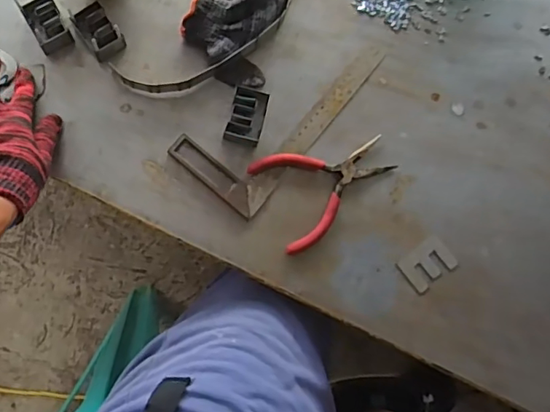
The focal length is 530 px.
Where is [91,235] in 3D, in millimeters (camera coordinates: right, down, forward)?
(-452, 73, 1264)

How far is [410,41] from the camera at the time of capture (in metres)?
0.62

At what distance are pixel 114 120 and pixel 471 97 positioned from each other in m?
0.40

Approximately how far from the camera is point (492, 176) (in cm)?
61.5

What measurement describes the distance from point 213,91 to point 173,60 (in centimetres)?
5.9

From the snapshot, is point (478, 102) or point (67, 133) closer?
point (67, 133)

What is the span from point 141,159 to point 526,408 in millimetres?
455

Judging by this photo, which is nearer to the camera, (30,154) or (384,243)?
(30,154)

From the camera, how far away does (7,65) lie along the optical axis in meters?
0.54

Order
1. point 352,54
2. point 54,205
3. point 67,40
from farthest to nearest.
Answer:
1. point 54,205
2. point 352,54
3. point 67,40

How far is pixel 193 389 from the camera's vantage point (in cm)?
49.4

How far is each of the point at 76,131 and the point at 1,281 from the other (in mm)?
830

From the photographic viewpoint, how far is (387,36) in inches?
24.19

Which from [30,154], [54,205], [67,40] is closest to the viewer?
[30,154]

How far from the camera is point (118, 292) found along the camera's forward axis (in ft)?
4.13

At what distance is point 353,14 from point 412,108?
0.421 ft

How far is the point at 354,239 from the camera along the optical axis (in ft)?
1.90

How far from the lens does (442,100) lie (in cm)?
61.2

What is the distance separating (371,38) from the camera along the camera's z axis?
61.1 centimetres

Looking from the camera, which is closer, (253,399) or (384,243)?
(253,399)

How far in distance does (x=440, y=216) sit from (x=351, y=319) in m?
0.15

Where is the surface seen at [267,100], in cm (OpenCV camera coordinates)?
(-0.8, -11.7, 57.4)

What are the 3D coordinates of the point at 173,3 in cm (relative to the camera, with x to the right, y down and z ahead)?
(-11.7, -23.5, 57.8)
